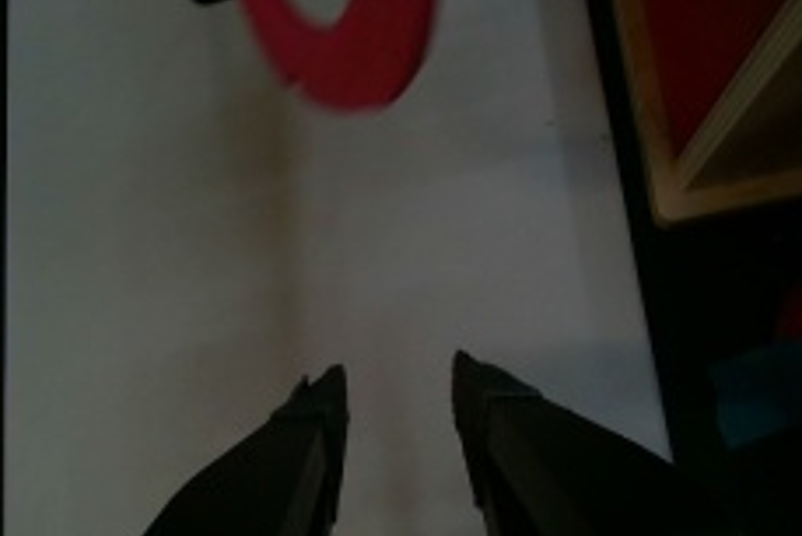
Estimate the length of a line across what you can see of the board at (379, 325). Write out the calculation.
Actual size ≈ 26.5 cm
Edges: (8, 325), (646, 325)
Size in pixels = 646 - 8 = 638 px
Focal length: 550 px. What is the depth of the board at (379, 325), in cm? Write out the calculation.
Distance = focal length × actual size / size in pixels = 550 × 26.5 / 638 = 22.8 cm
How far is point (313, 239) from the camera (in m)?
0.226
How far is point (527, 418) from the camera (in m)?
0.104
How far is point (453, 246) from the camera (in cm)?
21.8
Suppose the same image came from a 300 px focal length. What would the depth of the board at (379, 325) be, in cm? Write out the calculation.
Distance = focal length × actual size / size in pixels = 300 × 26.5 / 638 = 12.5 cm
